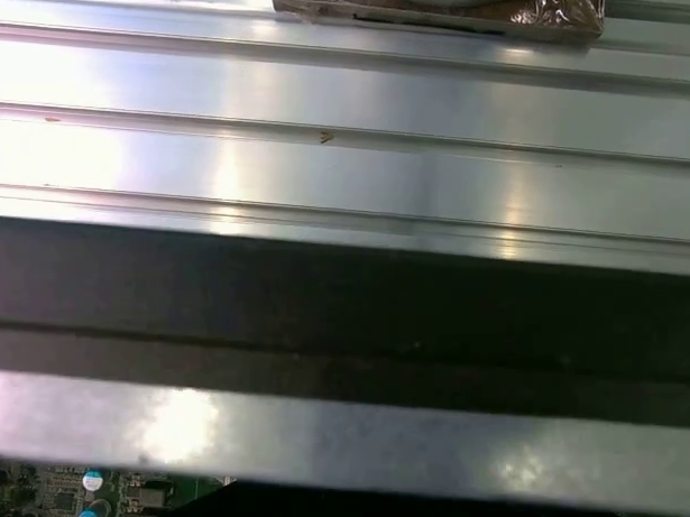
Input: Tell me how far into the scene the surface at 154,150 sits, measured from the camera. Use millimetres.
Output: The camera is 215 millimetres from the surface at 154,150.
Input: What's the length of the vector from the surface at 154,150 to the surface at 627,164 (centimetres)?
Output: Around 23.2 centimetres, point to point.
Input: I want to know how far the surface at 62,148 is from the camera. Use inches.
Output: It's about 8.4 inches away.
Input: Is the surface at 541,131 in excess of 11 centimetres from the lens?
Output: yes
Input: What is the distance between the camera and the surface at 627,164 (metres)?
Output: Looks like 0.219 metres.
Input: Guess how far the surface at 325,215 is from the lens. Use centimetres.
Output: It's roughly 21.6 centimetres from the lens.
